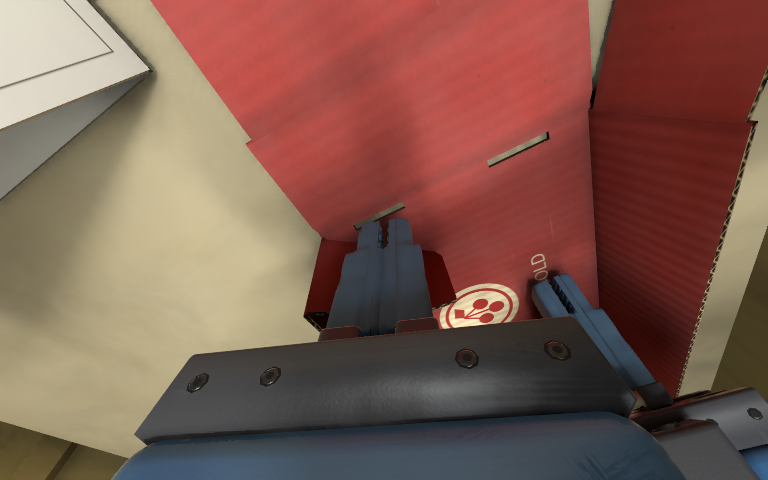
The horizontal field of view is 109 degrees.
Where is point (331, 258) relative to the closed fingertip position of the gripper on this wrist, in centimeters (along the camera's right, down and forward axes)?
(-3.3, 0.9, 0.7)

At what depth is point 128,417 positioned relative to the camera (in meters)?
0.29

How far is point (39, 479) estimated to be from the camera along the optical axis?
29.3 centimetres

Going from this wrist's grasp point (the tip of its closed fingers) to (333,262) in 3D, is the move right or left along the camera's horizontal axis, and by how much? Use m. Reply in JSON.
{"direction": "left", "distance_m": 0.031}

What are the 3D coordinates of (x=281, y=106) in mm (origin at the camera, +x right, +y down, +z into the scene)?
(-49, -64, 132)

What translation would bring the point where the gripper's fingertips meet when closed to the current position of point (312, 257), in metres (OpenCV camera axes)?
(-0.051, 0.011, 0.035)

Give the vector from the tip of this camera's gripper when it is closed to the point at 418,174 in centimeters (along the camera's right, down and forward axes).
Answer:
(1.7, -3.8, 0.3)

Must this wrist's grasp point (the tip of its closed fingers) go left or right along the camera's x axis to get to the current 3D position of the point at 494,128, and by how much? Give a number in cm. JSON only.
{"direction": "right", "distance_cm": 5.5}

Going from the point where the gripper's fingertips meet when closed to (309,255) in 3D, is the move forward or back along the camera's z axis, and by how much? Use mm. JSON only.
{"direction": "forward", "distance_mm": 34}

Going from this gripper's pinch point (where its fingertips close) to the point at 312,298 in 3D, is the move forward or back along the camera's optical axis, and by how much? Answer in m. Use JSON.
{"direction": "back", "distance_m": 0.019}

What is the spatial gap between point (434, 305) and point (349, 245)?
0.06 meters

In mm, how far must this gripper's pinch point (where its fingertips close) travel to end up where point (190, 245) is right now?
127

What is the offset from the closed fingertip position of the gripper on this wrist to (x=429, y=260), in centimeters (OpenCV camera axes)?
(2.6, 1.2, 2.2)

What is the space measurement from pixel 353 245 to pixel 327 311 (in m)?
0.05

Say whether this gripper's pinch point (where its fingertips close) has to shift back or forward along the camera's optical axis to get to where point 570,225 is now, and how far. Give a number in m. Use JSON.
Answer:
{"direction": "forward", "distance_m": 0.031}

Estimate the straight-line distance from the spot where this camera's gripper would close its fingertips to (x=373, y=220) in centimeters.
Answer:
2.7

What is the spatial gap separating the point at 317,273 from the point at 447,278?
75mm

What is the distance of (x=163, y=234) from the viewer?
0.558 ft

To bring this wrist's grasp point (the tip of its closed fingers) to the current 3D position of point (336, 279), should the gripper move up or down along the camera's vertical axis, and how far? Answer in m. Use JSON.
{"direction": "down", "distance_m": 0.020}

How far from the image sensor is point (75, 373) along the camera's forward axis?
0.24 meters
